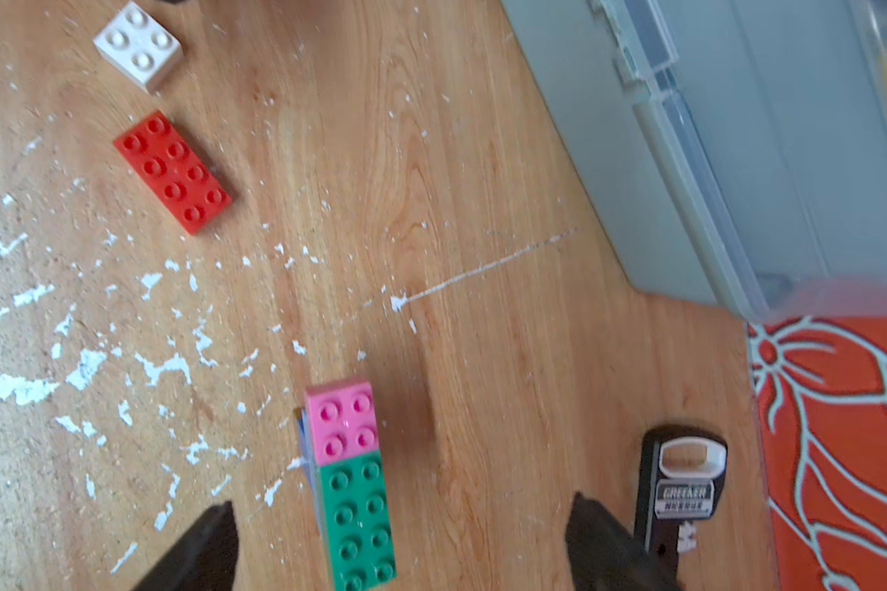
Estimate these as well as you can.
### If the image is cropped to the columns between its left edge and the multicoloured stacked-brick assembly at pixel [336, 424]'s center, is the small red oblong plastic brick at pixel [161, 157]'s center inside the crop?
Yes.

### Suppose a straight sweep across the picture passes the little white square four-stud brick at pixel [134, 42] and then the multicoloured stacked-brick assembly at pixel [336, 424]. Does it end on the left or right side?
Right.

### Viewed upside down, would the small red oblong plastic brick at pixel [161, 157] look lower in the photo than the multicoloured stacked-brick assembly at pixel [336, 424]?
Yes.

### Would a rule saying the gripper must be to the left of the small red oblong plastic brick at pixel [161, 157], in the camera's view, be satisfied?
No.

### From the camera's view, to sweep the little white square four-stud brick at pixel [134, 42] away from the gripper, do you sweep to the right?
No.

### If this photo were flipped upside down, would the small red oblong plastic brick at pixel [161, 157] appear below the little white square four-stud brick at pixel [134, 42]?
No.

